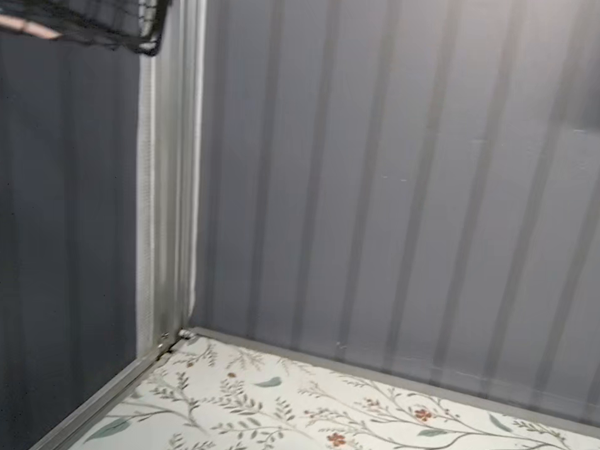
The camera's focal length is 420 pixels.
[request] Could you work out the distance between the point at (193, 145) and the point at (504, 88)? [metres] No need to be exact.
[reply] about 0.32 metres
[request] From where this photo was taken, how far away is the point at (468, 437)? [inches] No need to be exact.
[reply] about 14 inches
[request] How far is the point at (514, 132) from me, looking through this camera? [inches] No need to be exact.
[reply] about 15 inches
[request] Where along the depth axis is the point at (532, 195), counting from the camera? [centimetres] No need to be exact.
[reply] about 39 centimetres
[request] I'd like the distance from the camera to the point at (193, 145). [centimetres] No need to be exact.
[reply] about 48 centimetres
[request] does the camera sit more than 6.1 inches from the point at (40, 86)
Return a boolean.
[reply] true
